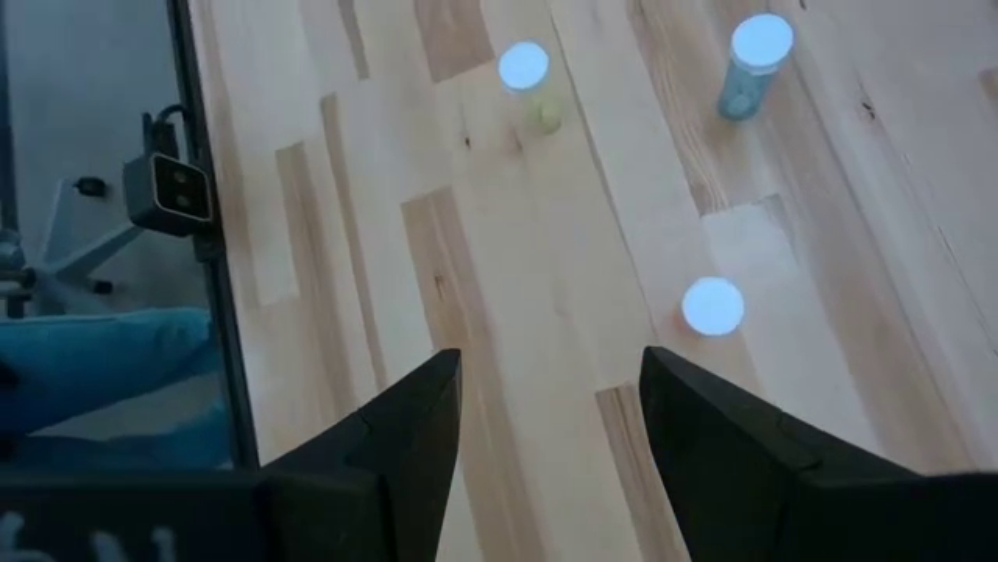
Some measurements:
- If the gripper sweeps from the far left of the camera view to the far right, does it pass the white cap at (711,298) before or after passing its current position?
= after
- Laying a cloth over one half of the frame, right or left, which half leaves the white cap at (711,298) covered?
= right
